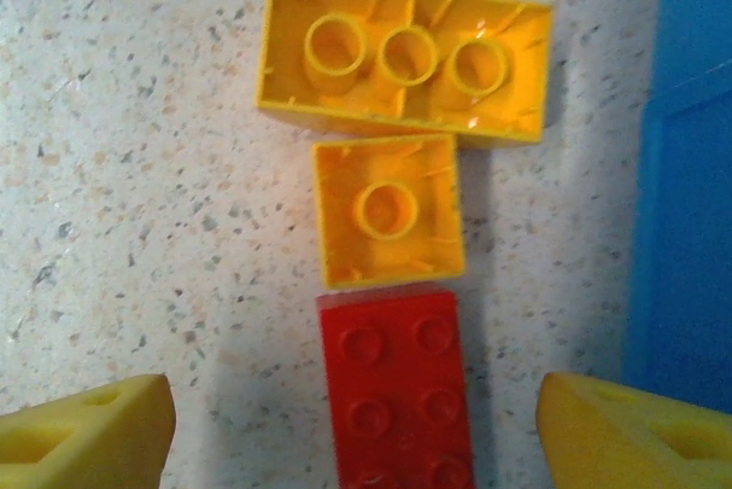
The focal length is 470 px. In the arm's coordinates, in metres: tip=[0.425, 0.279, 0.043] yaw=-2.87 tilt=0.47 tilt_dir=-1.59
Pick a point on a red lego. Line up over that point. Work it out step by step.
Red lego: at (400, 399)
Spot straight below the gripper: (346, 377)
Gap right in the image ≈ 0.013 m
Gap up in the image ≈ -0.006 m
Image right, in the arm's axes = (cos(yaw), sin(yaw)) = (cos(-2.87), sin(-2.87)) = (-0.963, -0.268)
Image up, in the arm's axes = (-sin(yaw), cos(yaw)) = (0.268, -0.963)
Move = gap right × image right + gap up × image up = 0.013 × (-0.963, -0.268) + (-0.006) × (0.268, -0.963) = (-0.014, 0.002) m
Goal = tip + move = (0.425, 0.279) + (-0.014, 0.002) = (0.411, 0.281) m
Length of the move = √((-0.014)² + 0.002²) = 0.014 m
Lined up before the move (within 0.02 m)? 0.014 < 0.02, so yes
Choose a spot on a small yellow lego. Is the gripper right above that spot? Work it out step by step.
Small yellow lego: at (391, 211)
Spot straight below the gripper: (346, 377)
Gap right in the image ≈ 0.010 m
Gap up in the image ≈ 0.037 m
Image right, in the arm's axes = (cos(yaw), sin(yaw)) = (cos(-2.87), sin(-2.87)) = (-0.963, -0.268)
Image up, in the arm's axes = (-sin(yaw), cos(yaw)) = (0.268, -0.963)
Move = gap right × image right + gap up × image up = 0.010 × (-0.963, -0.268) + 0.037 × (0.268, -0.963) = (0.000, -0.038) m
Goal = tip + move = (0.425, 0.279) + (0.000, -0.038) = (0.425, 0.241) m
Length of the move = √(0.000² + (-0.038)²) = 0.038 m
Lined up (within 0.02 m)? 0.038 ≥ 0.02, so no
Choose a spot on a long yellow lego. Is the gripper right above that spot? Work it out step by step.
Long yellow lego: at (405, 48)
Spot straight below the gripper: (346, 377)
Gap right in the image ≈ 0.014 m
Gap up in the image ≈ 0.073 m
Image right, in the arm's axes = (cos(yaw), sin(yaw)) = (cos(-2.87), sin(-2.87)) = (-0.963, -0.268)
Image up, in the arm's axes = (-sin(yaw), cos(yaw)) = (0.268, -0.963)
Move = gap right × image right + gap up × image up = 0.014 × (-0.963, -0.268) + 0.073 × (0.268, -0.963) = (0.006, -0.074) m
Goal = tip + move = (0.425, 0.279) + (0.006, -0.074) = (0.431, 0.205) m
Length of the move = √(0.006² + (-0.074)²) = 0.074 m
Lined up (within 0.02 m)? 0.074 ≥ 0.02, so no
